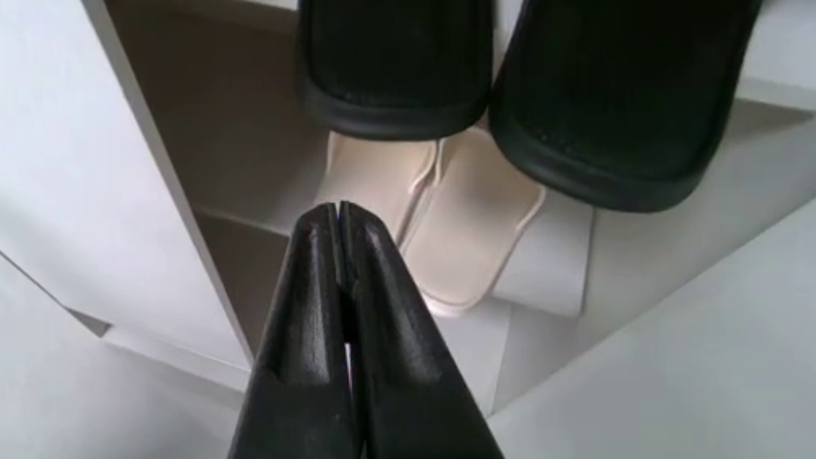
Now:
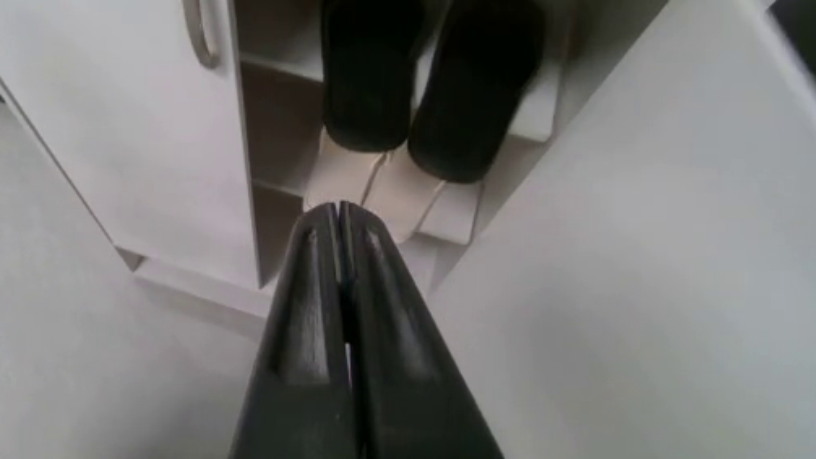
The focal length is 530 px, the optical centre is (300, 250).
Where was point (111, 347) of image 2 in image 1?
[59, 431]
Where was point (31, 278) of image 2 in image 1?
out of view
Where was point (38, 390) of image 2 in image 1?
out of view
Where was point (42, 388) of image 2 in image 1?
out of view
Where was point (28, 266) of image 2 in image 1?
out of view
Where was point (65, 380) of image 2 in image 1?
out of view
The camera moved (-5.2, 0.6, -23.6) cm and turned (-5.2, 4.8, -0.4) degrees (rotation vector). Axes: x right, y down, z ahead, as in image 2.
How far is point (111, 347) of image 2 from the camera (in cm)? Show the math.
In image 1: (59, 431)
Lens distortion: small
With the camera's turn undone = (59, 431) rotated by (5.2, -4.8, 0.4) degrees = (9, 383)
Shift in x = 9 − 111 = -102 px
Pixels from centre = 9 − 300 = -291 px
Depth = (focal length × move right − pixels from centre × move ahead) / shift = (530 × (-5.2) − (-291) × (-23.6)) / (-102) = (-2756 − 6867.6) / (-102) = -9623.6 / (-102) = 94.3 cm
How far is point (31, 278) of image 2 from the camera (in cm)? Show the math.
In image 1: out of view, so can't triangulate
Depth by eye ≈ 99.5 cm
